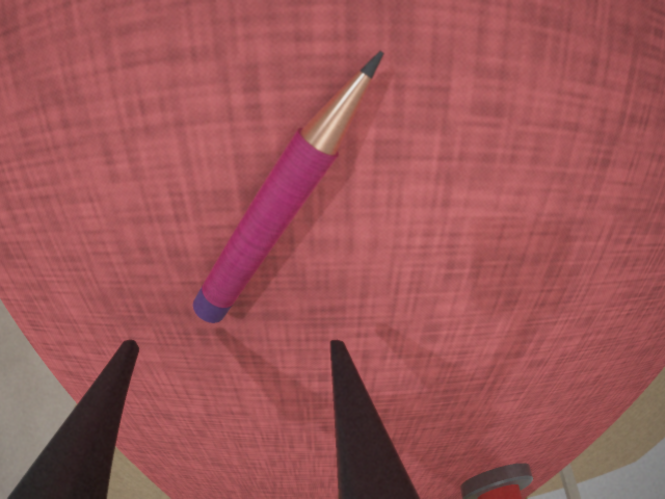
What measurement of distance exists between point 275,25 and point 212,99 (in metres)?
0.034

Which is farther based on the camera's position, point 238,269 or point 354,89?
point 238,269

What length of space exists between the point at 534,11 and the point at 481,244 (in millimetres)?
101

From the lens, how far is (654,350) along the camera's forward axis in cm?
24.0

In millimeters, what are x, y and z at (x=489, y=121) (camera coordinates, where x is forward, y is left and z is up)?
(129, -59, 48)

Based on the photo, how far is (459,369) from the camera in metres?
0.222

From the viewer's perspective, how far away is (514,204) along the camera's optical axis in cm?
15.1

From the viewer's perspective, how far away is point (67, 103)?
0.374 ft

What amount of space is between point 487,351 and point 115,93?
0.231 metres

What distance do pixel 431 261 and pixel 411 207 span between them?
0.031 metres

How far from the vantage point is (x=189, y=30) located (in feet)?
0.345

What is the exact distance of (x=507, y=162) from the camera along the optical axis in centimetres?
14.0

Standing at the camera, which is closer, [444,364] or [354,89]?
[354,89]

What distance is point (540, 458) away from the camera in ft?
1.172

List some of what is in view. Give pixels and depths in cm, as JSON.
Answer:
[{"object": "marker", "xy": [282, 197], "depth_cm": 12.7}]

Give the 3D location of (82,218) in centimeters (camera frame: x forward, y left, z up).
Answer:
(14.6, 11.2, 1.4)

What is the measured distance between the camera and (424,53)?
0.114m
